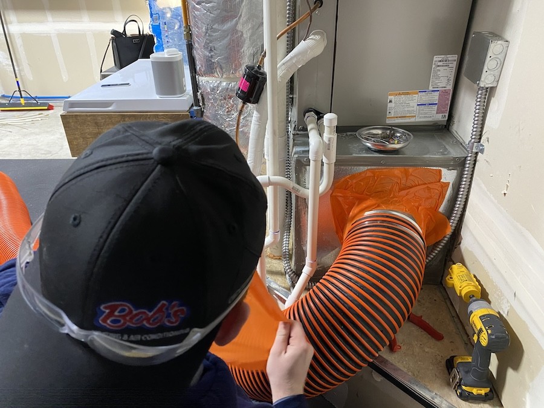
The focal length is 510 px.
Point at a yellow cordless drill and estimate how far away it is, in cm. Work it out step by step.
Location: (483, 340)
Endpoints: (462, 265), (477, 400)
Size in pixels = sqrt((477 - 462)^2 + (400 - 265)^2) = 136 px
Real size ≈ 25.9 cm
Depth = focal length * real size / size in pixels = 510 * 25.9 / 136 = 97.1 cm
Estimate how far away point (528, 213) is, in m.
0.906
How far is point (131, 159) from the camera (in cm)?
57.7
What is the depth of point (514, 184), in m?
0.949
